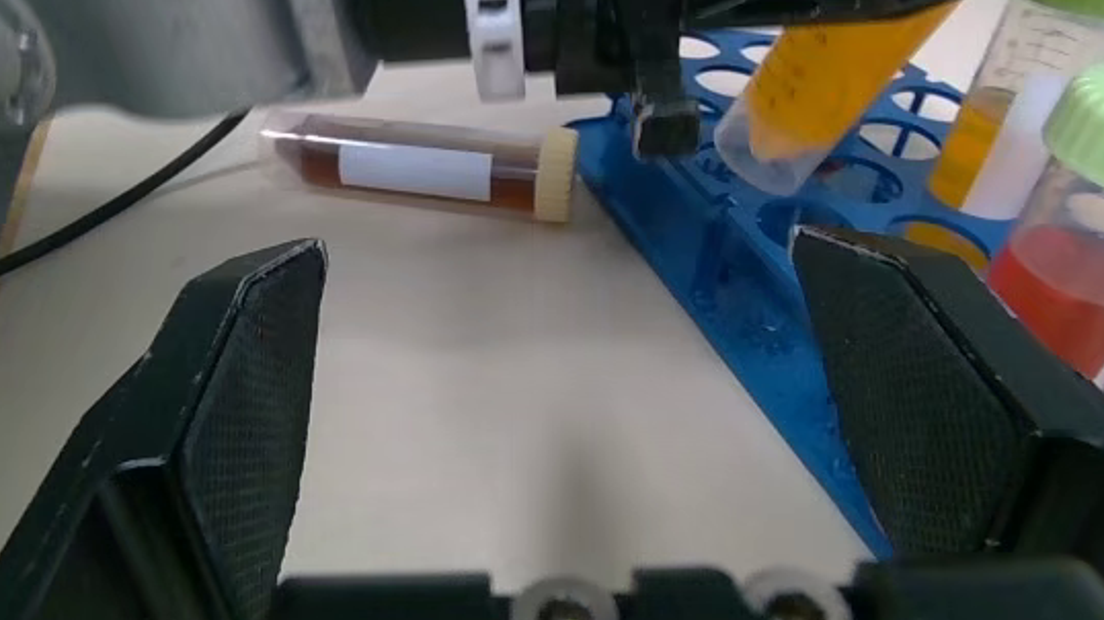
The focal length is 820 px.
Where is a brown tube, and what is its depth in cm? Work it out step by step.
Location: (411, 161)
Edge pixels: (286, 158), (571, 176)
Size in the image = √((571 − 286)² + (176 − 158)²) = 286 px
Actual size ≈ 10.0 cm
Distance from the camera = focal length × actual size / size in the image = 820 × 10.0 / 286 = 28.7 cm
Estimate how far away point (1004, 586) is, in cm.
5.2
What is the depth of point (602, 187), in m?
0.284
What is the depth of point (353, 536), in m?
0.185
